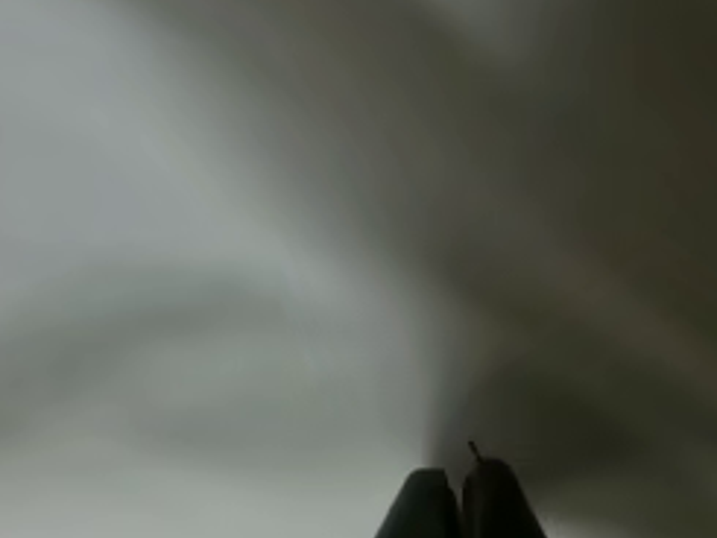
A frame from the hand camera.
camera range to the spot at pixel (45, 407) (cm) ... 14.2
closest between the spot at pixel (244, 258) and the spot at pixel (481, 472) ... spot at pixel (481, 472)
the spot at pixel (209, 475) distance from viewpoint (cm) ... 13.6
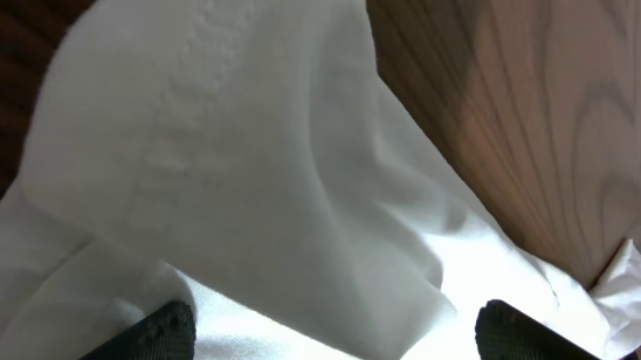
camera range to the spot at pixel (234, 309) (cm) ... 10.6
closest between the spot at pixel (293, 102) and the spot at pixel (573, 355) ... spot at pixel (573, 355)
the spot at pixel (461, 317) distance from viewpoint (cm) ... 18.2
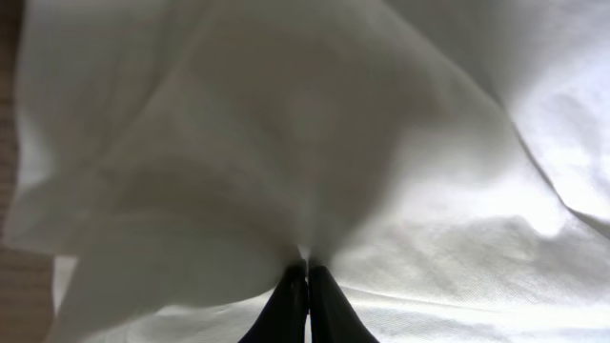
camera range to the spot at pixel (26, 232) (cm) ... 6.8
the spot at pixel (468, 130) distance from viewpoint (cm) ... 8.1
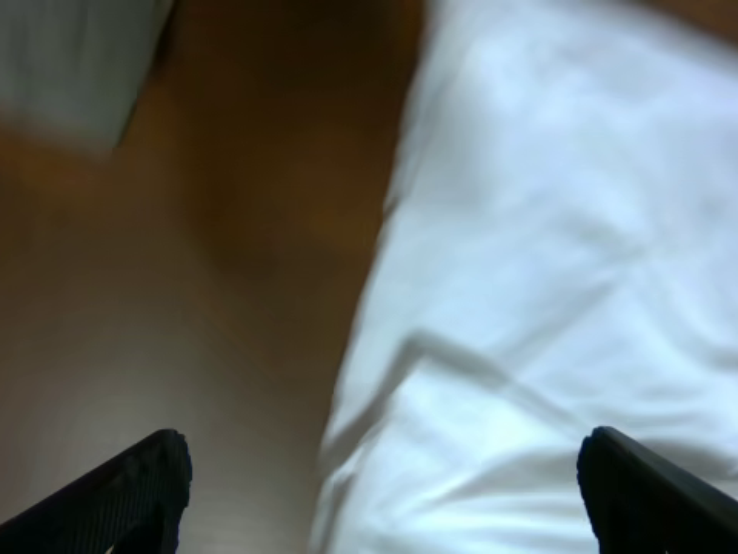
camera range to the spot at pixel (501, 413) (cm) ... 27.0
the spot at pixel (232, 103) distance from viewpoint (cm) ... 22.2
